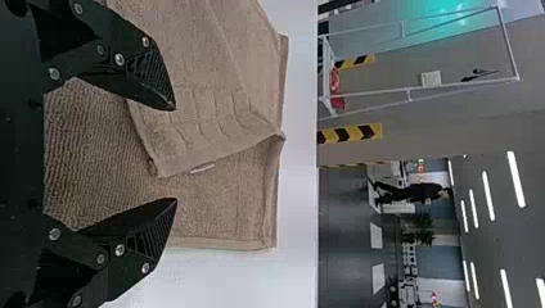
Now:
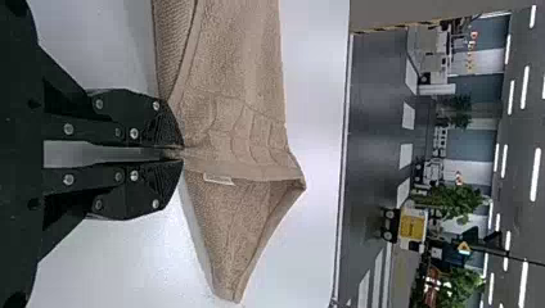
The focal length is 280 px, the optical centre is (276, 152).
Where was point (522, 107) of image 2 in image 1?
[476, 226]
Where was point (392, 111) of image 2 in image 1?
[360, 232]
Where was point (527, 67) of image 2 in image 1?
[471, 190]
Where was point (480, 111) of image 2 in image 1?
[440, 227]
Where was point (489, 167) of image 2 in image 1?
[461, 286]
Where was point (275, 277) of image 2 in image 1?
out of view
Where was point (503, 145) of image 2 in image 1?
[469, 263]
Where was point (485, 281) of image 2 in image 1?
out of view
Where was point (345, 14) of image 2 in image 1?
[312, 225]
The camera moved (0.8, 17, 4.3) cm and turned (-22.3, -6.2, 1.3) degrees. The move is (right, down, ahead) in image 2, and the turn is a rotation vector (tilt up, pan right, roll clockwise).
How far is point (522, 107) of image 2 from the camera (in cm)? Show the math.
Same point in image 1: (476, 226)
Lens distortion: small
With the camera's turn undone = (476, 226) rotated by (22.3, 6.2, -1.3) degrees = (521, 111)
Shift in y = 111 − 107 = 4 px, too small to triangulate
Estimated depth ≈ 822.6 cm
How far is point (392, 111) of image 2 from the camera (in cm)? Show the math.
Same point in image 1: (360, 232)
Lens distortion: small
With the camera's turn undone = (360, 232) rotated by (22.3, 6.2, -1.3) degrees = (392, 119)
Shift in y = 119 − 111 = 8 px, too small to triangulate
Estimated depth ≈ 506.4 cm
